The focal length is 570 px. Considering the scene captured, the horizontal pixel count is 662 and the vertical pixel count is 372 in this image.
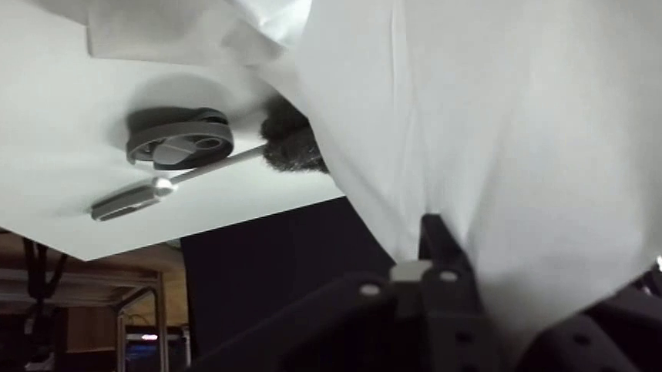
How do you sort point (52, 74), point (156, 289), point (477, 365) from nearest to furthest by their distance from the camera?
point (477, 365)
point (52, 74)
point (156, 289)

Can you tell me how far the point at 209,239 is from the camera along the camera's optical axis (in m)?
0.782

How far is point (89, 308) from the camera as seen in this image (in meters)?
3.832

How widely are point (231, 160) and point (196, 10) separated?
232 mm

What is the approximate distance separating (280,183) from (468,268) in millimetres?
480

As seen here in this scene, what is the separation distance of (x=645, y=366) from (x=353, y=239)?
622 millimetres

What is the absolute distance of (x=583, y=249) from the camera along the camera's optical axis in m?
0.111

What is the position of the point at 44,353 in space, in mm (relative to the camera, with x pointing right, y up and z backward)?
(-1642, -965, -3287)

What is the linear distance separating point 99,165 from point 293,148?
0.600 ft

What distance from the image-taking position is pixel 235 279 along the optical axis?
0.760m

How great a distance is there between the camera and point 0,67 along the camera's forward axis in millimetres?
375

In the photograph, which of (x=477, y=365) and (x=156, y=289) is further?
(x=156, y=289)

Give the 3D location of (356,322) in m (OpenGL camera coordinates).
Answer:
(0.005, -0.027, -0.111)

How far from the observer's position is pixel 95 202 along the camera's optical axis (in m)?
0.574

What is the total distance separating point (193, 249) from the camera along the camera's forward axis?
78.6 cm

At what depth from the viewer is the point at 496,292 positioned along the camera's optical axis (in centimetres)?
12.2

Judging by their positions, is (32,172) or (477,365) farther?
(32,172)

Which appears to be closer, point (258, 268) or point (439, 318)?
point (439, 318)

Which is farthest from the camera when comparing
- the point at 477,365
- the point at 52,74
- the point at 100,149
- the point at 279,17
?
the point at 100,149

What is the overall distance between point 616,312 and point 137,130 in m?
0.422

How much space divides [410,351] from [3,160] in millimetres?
458

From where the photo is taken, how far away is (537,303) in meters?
0.113

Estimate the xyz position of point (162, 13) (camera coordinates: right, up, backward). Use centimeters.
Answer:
(-8.8, 9.1, -30.1)
